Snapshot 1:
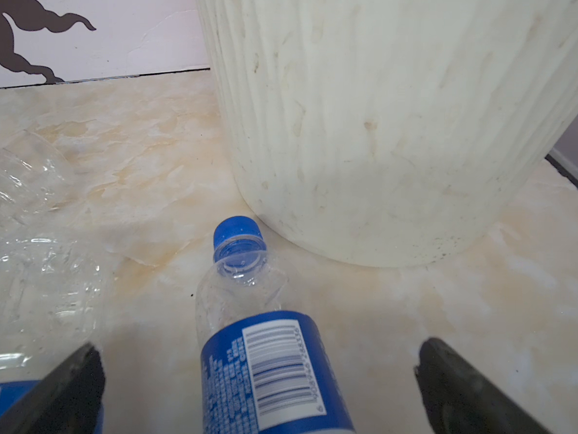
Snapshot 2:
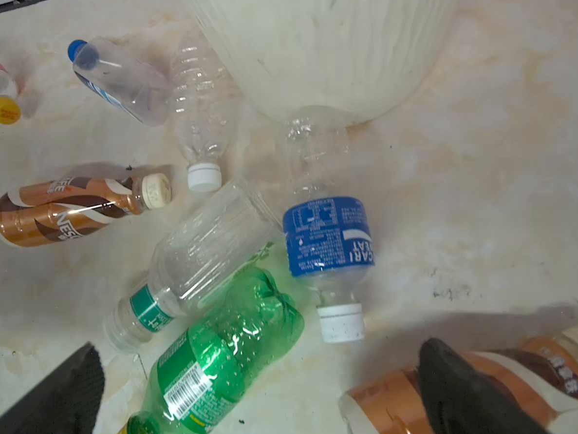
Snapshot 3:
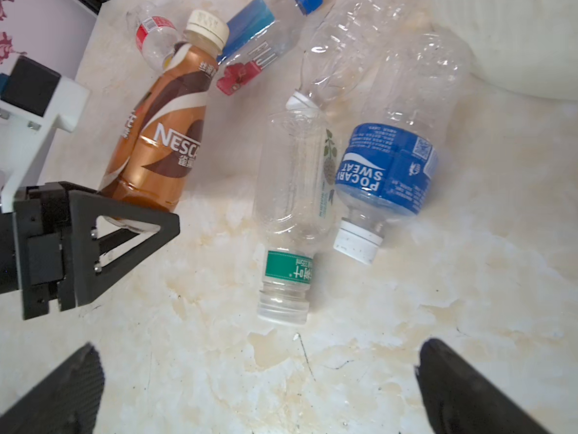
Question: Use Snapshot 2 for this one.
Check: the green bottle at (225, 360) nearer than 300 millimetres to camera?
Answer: Yes.

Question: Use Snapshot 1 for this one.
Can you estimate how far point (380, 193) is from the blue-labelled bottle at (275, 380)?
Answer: About 96 millimetres.

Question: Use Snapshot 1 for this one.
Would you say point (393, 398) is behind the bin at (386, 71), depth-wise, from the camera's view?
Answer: Yes.

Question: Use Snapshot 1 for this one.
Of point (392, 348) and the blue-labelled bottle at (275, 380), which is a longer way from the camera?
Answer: Point (392, 348).

